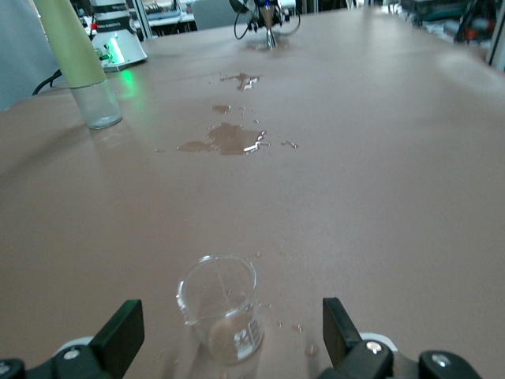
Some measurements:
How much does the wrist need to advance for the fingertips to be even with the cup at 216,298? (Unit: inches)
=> 3.4 in or so.
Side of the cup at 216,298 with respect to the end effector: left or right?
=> The answer is left.
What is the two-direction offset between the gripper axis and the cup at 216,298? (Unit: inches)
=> Shift 0.8 in left and 1.6 in down.
